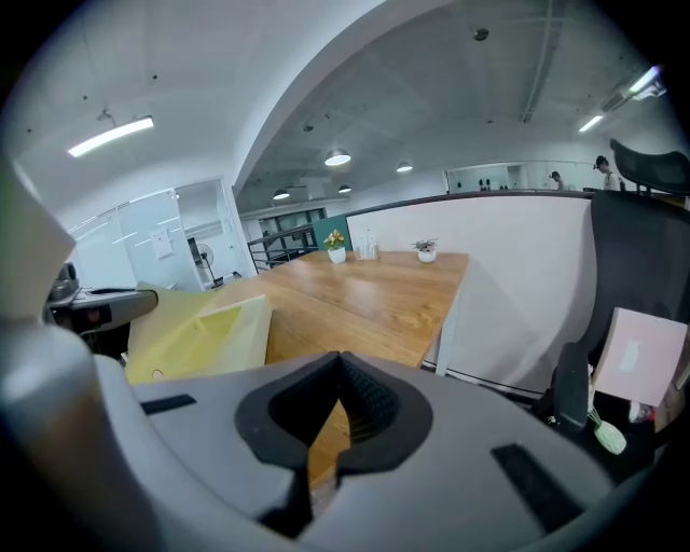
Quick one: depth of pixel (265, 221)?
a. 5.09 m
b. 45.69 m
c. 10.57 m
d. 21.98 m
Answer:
a.
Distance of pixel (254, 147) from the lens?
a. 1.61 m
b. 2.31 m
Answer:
a.
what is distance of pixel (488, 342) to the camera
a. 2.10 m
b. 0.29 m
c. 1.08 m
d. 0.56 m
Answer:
d.
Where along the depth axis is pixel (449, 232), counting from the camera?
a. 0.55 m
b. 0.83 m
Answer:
a.
